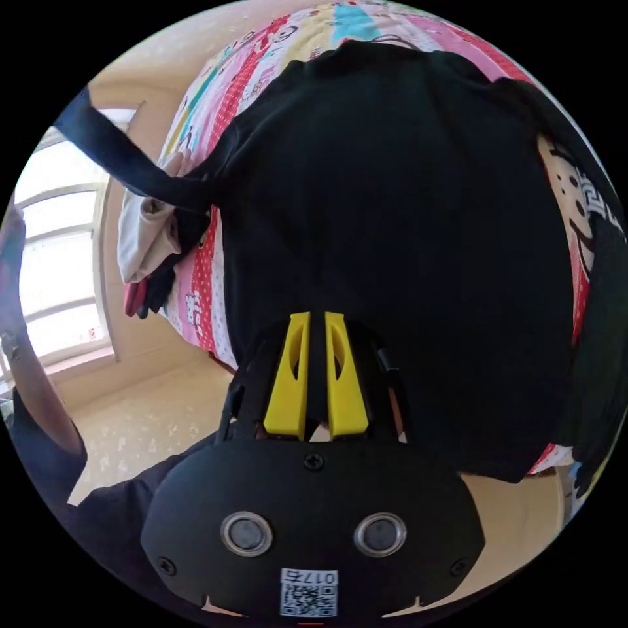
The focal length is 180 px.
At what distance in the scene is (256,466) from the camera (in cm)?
4.2

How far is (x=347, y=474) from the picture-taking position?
4.1 cm

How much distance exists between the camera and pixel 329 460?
0.148 feet

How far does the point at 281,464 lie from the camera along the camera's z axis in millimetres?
44

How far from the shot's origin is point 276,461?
44mm

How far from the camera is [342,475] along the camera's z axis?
0.04 metres
